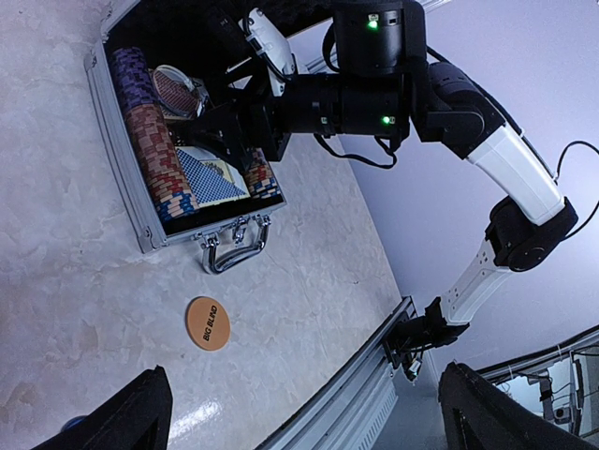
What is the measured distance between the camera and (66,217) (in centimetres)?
20.0

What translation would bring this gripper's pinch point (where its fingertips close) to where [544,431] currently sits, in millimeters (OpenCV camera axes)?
(52, -6, -46)

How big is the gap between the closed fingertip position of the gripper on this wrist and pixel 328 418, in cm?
32.4

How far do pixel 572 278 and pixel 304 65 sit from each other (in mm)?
979

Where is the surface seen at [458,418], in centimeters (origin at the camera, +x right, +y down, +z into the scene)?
(4.7, 5.8, 8.0)

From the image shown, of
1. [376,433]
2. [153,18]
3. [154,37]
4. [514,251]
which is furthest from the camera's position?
[376,433]

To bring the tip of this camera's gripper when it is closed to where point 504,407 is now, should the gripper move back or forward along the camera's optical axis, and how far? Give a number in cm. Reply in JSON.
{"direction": "back", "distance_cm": 3.4}

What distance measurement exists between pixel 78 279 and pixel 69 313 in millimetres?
26

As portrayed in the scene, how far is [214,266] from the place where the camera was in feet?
0.98

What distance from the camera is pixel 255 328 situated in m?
0.33

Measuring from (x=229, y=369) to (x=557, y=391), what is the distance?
36.13 inches

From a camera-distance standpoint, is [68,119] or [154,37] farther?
[154,37]

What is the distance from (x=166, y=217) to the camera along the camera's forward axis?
24.3cm

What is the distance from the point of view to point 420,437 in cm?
57.1

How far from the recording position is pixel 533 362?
666 millimetres

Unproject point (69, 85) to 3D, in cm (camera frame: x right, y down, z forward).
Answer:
(-20.8, -12.6, 22.9)

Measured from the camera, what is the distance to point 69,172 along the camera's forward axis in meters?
0.21

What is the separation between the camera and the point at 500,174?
0.29 metres

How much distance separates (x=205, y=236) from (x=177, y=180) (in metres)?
0.06

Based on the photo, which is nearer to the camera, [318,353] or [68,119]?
[68,119]

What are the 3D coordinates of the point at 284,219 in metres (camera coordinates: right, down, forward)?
(-0.022, -0.008, 0.464)

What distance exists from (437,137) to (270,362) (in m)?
0.27

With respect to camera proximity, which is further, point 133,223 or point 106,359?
point 133,223

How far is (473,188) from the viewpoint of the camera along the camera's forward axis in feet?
2.50

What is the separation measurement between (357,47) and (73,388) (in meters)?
0.31

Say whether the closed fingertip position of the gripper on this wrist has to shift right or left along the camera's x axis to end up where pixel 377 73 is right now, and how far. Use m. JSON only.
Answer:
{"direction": "right", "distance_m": 0.059}

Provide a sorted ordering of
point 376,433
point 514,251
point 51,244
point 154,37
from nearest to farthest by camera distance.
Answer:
point 51,244
point 154,37
point 514,251
point 376,433
